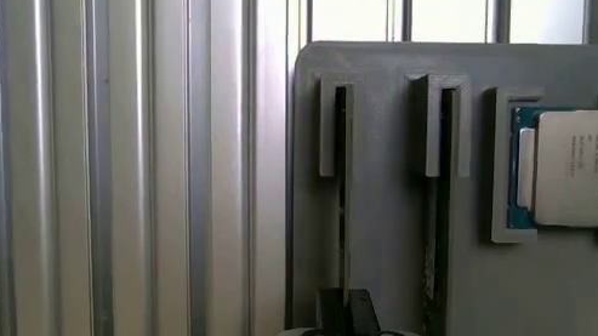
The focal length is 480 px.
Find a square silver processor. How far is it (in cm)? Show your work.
Pixel: (586, 172)
Opposite edges: (584, 226), (587, 111)
Size in pixels = √((587 − 584)² + (226 − 111)²) = 115 px
Real size ≈ 4.2 cm
Distance = focal length × real size ÷ size in pixels = 480 × 4.2 ÷ 115 = 17.5 cm
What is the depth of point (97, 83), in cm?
19.1
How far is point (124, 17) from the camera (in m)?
0.188
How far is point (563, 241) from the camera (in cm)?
18.7
